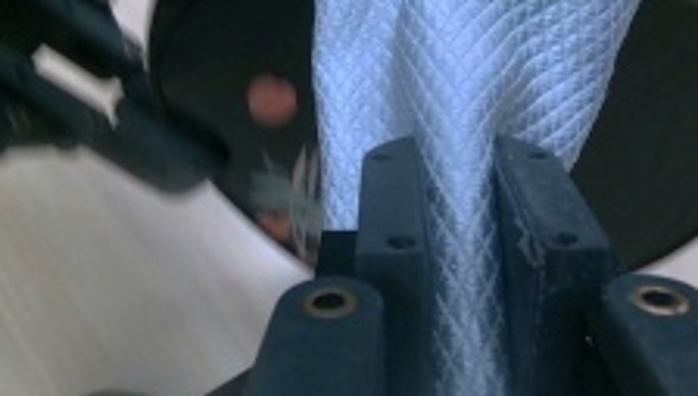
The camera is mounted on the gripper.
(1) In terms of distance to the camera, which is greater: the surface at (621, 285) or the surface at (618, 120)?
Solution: The surface at (618, 120).
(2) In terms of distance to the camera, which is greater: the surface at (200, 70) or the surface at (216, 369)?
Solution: The surface at (216, 369).
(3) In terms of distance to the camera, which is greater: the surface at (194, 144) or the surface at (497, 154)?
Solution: The surface at (194, 144).
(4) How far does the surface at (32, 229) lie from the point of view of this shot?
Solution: 322 millimetres.
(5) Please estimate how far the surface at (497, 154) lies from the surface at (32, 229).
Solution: 284 millimetres.
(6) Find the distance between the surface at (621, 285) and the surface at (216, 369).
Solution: 239 millimetres.
